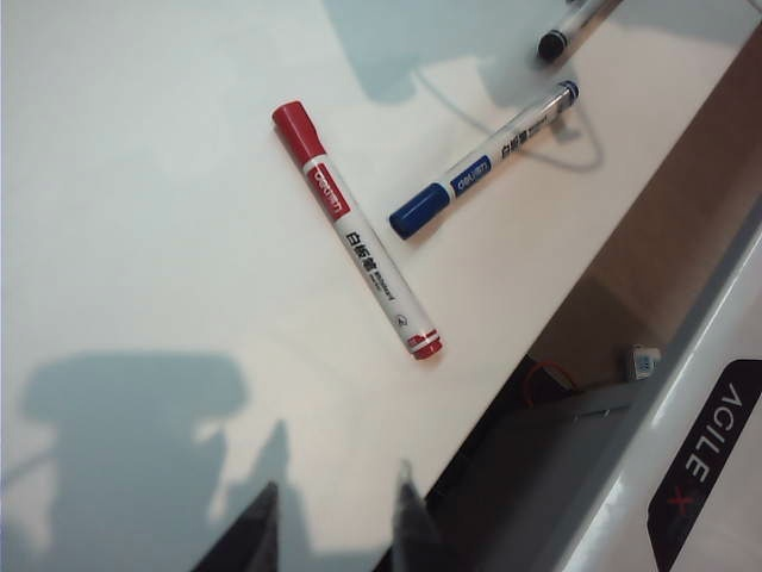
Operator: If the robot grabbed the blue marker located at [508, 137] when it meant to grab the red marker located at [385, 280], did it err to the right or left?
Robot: Right.
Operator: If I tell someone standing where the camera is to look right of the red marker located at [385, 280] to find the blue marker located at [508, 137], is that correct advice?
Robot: Yes.
